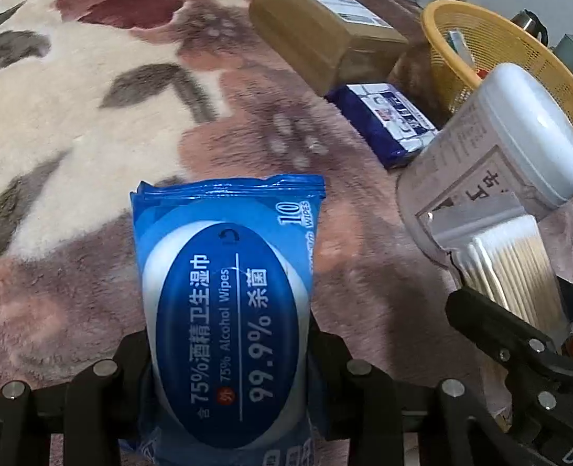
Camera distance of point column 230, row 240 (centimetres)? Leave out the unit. 9.7
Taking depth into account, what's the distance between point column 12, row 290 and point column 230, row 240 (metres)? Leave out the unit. 0.169
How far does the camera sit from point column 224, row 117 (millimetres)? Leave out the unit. 240
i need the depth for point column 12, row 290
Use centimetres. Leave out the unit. 15.1
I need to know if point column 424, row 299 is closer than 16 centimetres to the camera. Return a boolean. False
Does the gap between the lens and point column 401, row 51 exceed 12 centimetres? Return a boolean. True
